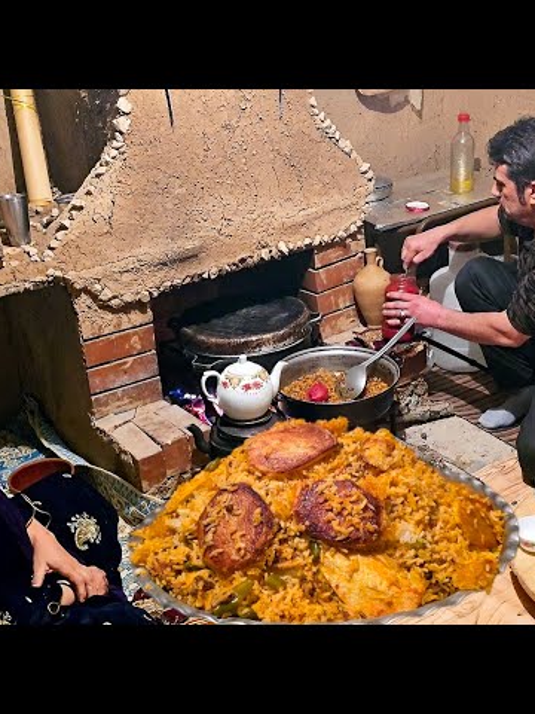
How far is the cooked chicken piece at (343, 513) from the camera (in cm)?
228.5
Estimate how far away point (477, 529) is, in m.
2.431
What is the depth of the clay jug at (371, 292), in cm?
366.8
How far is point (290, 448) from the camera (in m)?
2.506
